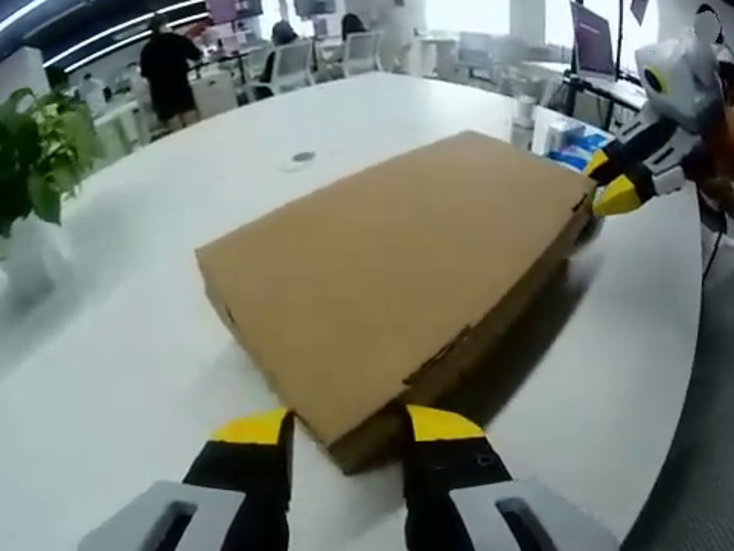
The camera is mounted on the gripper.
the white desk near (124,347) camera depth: 0.24 m
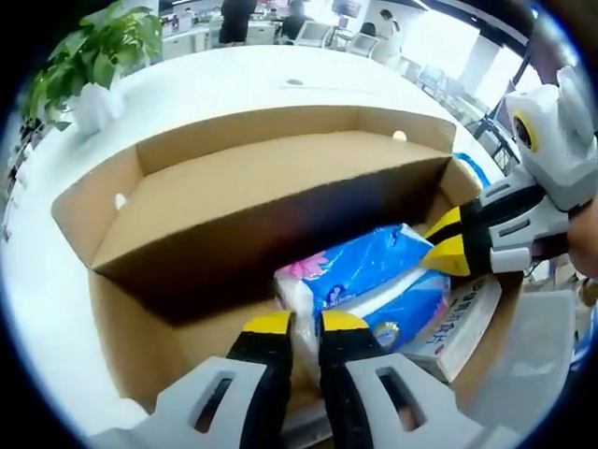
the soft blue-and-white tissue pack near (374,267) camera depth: 0.13 m
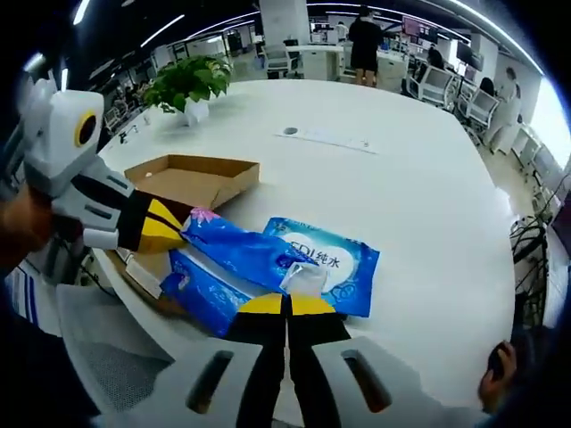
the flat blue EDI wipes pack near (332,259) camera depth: 0.24 m
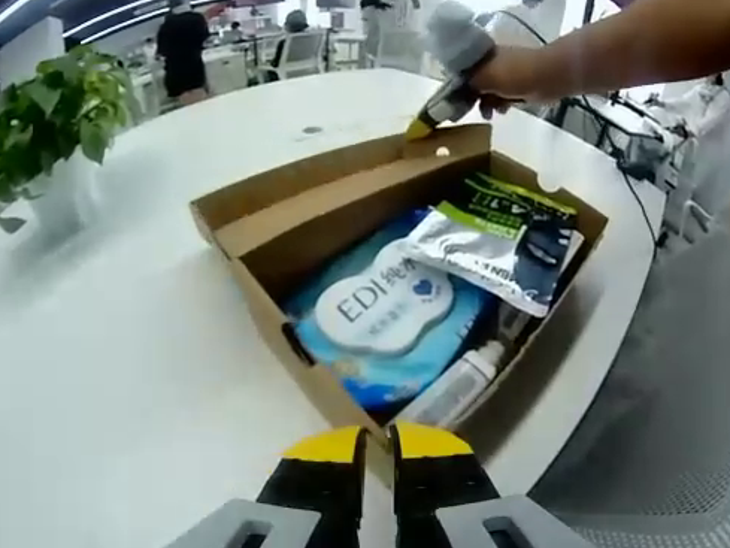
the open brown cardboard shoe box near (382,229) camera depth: 0.27 m
